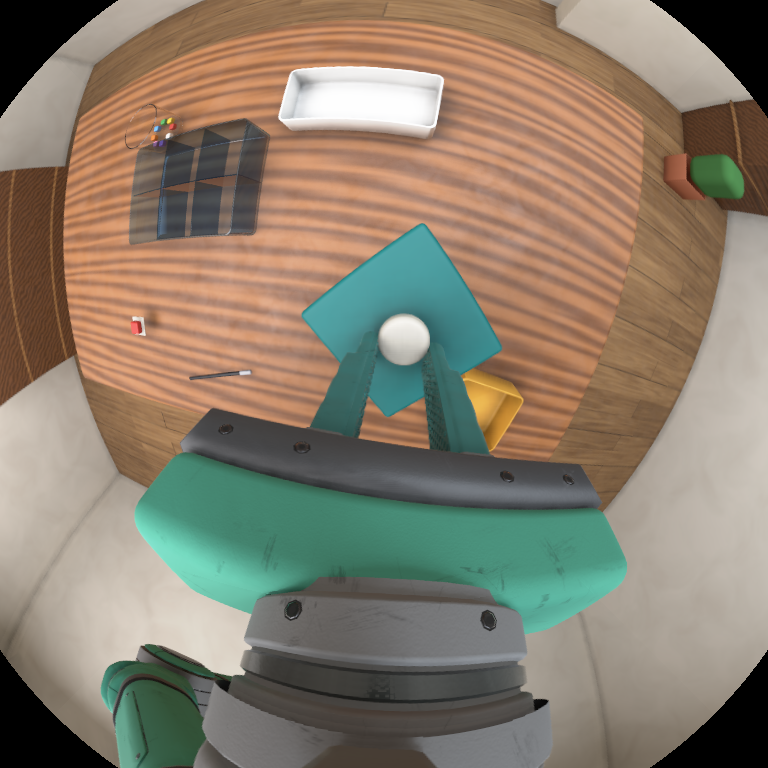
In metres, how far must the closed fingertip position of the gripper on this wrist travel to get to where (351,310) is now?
0.049

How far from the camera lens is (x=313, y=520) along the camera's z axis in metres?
0.053

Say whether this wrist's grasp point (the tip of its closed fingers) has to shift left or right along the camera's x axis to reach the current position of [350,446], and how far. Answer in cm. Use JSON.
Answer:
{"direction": "left", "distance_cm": 2.2}

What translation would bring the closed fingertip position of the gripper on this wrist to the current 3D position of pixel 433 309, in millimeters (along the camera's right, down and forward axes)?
(24, -32, -3)

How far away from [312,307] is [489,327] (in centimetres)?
13.9

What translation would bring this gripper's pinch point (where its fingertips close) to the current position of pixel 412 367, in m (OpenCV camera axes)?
(0.010, 0.010, 0.021)

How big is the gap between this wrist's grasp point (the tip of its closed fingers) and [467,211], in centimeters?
29.4

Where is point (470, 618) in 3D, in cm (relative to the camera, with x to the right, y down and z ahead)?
(1.4, 3.7, 3.2)

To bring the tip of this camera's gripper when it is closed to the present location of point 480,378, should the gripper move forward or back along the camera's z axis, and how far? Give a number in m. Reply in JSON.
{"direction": "forward", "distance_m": 0.223}

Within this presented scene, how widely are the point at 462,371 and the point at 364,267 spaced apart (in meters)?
0.114

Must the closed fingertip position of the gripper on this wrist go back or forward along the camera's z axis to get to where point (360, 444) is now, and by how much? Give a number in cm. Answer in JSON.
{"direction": "back", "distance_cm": 12.9}

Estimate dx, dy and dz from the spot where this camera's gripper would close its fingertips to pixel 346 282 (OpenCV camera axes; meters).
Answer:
(-0.040, -0.052, -0.008)

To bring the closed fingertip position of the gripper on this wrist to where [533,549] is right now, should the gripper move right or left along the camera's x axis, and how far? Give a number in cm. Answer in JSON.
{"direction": "right", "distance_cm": 2.2}

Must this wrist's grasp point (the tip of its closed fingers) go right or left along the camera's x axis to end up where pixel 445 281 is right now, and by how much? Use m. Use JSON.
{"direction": "right", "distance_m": 0.032}

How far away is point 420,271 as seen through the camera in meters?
0.191

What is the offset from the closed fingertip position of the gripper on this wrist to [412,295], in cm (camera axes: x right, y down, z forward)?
(0.8, -4.2, -0.6)

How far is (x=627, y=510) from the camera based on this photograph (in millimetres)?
1531

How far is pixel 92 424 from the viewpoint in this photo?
5.503 ft

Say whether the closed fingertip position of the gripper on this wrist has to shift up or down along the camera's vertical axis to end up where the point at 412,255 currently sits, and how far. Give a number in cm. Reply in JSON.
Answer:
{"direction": "up", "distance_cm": 6.8}

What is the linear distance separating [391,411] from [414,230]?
0.151 m
